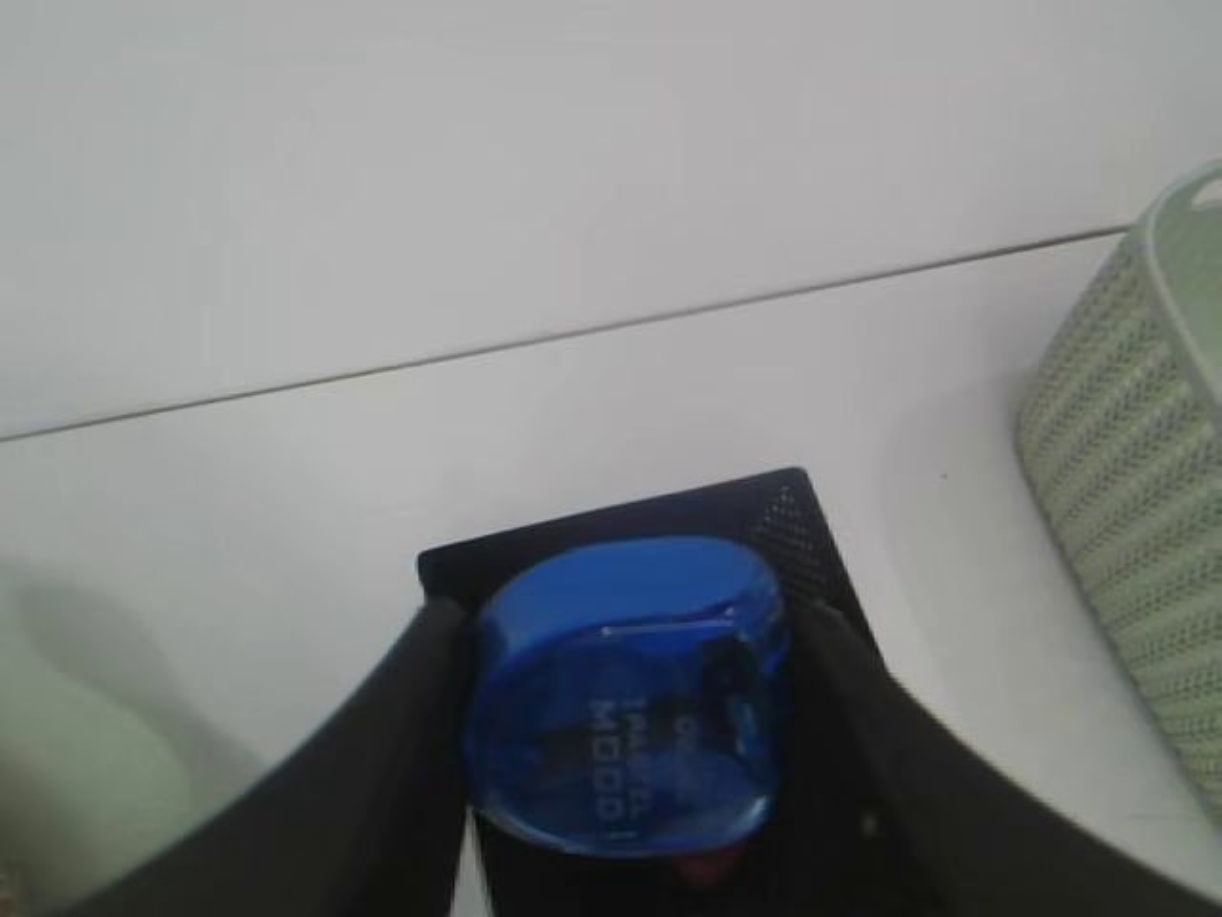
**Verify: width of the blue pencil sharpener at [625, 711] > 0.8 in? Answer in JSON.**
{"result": true}

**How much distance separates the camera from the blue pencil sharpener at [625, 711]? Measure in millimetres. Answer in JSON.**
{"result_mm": 102}

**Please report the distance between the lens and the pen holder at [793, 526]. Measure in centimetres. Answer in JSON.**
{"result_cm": 16.2}

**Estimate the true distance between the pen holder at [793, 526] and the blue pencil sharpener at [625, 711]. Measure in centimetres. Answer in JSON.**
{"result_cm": 6.8}

